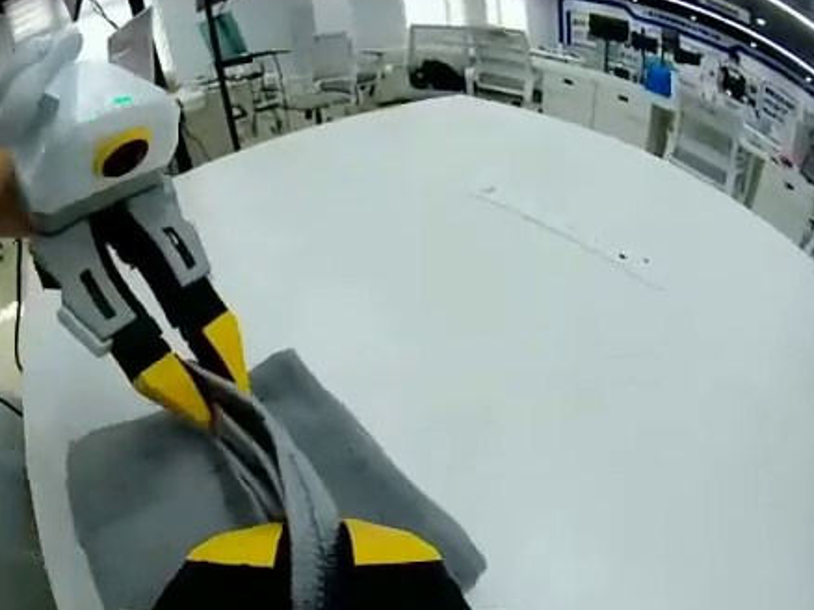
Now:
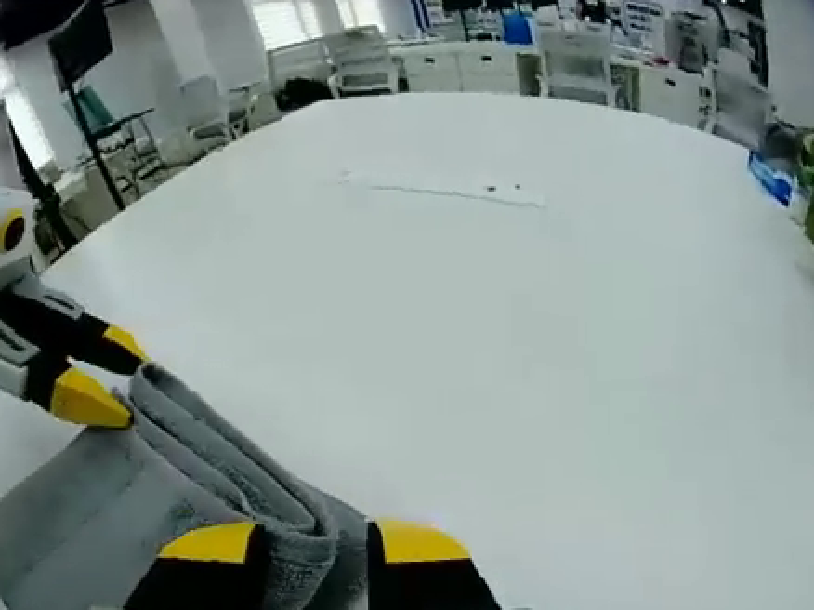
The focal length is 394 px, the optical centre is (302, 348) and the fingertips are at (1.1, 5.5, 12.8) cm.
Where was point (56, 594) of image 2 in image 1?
[124, 562]
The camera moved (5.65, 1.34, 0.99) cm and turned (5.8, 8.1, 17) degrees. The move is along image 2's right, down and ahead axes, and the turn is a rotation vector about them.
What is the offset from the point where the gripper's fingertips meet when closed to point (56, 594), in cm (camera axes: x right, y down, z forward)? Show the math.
Same point in image 1: (124, 562)
Lens distortion: too large to triangulate
Depth ≈ 14.9 cm
Right of the camera ≈ -13.2 cm
Down from the camera ≈ 13.2 cm
Offset = (right, down, depth) - fingertips = (-13.2, 13.2, 14.9) - (1.1, 5.5, 12.8) = (-14.3, 7.7, 2.1) cm
Would the fingertips close on that exact spot? no
